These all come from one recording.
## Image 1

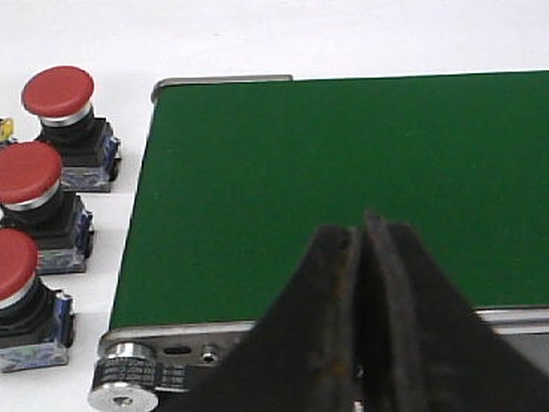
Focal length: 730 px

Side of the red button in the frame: left.
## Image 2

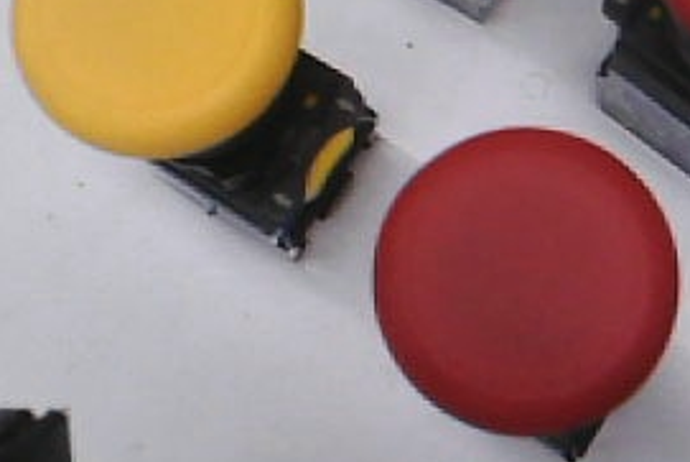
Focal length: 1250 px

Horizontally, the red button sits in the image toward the right.
